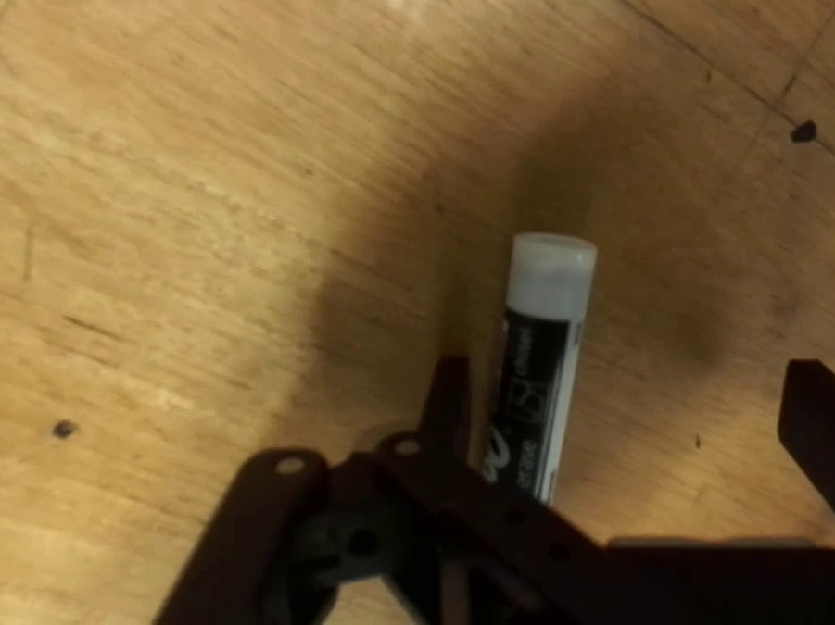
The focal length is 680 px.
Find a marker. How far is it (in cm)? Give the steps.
Position in the image: (537, 366)
Endpoints: (501, 359), (574, 373)
Span in pixels = sqrt((574 - 501)**2 + (373 - 359)**2) = 74 px
True span ~ 1.6 cm
Distance from the camera = focal length * true span / span in pixels = 680 * 1.6 / 74 = 14.7 cm
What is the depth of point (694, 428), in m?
0.173
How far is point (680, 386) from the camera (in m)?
0.169
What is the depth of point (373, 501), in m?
0.112
